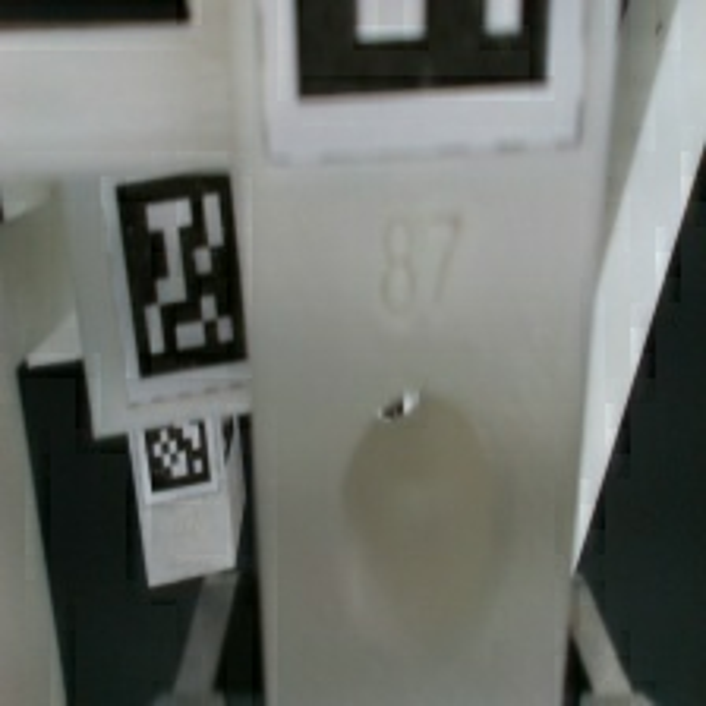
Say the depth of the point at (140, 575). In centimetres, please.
It's about 21cm away.

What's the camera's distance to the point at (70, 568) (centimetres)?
Close to 21cm.

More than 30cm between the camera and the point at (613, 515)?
No

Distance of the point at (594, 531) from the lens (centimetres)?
21cm.

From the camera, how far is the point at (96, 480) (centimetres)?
Depth: 20cm.

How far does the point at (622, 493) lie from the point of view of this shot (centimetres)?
Estimated at 21cm.

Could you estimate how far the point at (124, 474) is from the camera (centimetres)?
The depth is 20cm.

